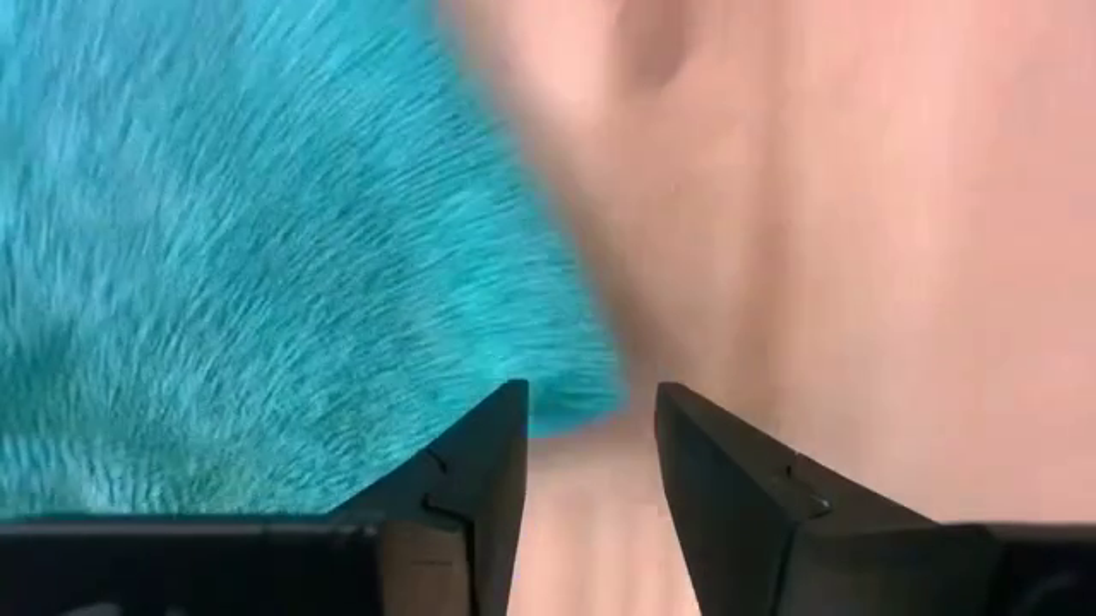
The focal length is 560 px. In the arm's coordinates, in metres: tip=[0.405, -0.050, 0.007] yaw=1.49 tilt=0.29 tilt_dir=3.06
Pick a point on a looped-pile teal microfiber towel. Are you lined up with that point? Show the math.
Looped-pile teal microfiber towel: at (291, 274)
Spot straight below the gripper: (599, 397)
Offset right in the image ≈ -0.067 m
Offset up in the image ≈ 0.027 m
Image right, in the arm's axes = (cos(yaw), sin(yaw)) = (cos(1.49), sin(1.49)) = (0.081, 0.997)
Image up, in the arm's axes = (-sin(yaw), cos(yaw)) = (-0.997, 0.081)
Move = offset right × image right + offset up × image up = -0.067 × (0.081, 0.997) + 0.027 × (-0.997, 0.081) = (-0.032, -0.065) m
Target = tip + move = (0.405, -0.050) + (-0.032, -0.065) = (0.373, -0.115) m
Length of the move = √((-0.032)² + (-0.065)²) = 0.072 m
Lined up (within 0.02 m)? 0.072 ≥ 0.02, so no
